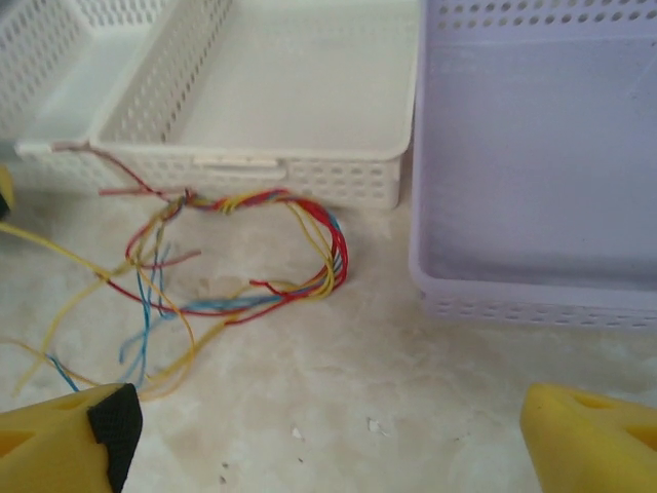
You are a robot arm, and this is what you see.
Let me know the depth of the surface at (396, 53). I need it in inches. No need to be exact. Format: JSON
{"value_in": 17}
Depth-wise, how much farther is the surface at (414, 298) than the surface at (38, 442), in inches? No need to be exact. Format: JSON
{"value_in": 9}
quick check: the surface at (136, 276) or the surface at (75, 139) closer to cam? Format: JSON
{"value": "surface at (136, 276)"}
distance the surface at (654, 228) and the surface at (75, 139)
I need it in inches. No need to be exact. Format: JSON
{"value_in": 22}
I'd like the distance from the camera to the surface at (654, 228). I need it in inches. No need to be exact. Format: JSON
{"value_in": 12}
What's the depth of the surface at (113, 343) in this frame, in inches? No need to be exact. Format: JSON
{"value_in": 13}
